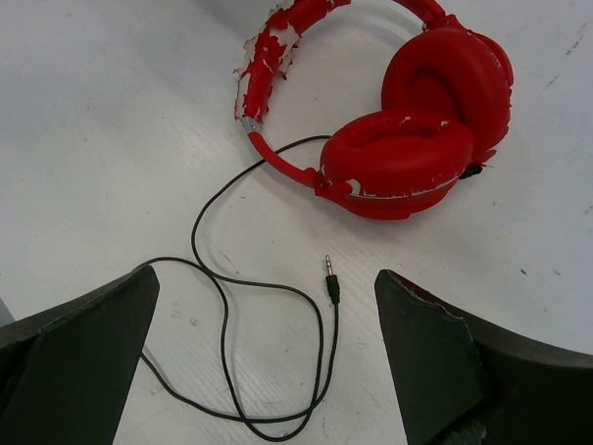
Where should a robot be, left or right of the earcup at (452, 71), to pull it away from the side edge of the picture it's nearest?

left

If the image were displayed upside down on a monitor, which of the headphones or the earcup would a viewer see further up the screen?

the headphones

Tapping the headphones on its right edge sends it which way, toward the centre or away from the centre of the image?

toward the centre

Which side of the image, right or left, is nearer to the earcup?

right

